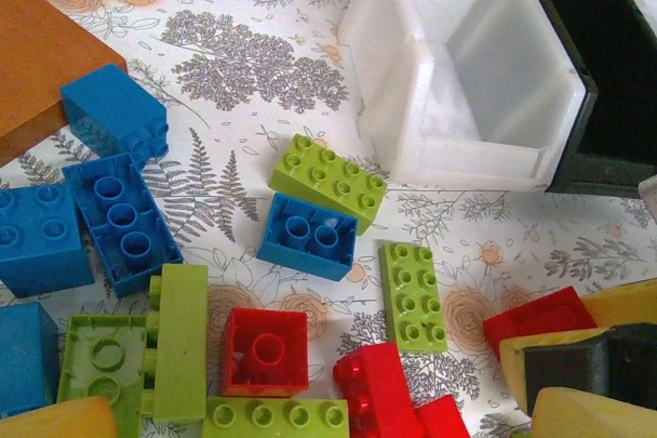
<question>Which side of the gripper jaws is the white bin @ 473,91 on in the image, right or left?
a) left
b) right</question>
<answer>b</answer>
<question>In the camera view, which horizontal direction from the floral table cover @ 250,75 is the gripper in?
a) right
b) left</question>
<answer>a</answer>
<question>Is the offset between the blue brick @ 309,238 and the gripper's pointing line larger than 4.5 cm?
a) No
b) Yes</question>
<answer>a</answer>
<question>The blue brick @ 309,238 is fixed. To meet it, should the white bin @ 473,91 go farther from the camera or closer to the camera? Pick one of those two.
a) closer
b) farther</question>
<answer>a</answer>
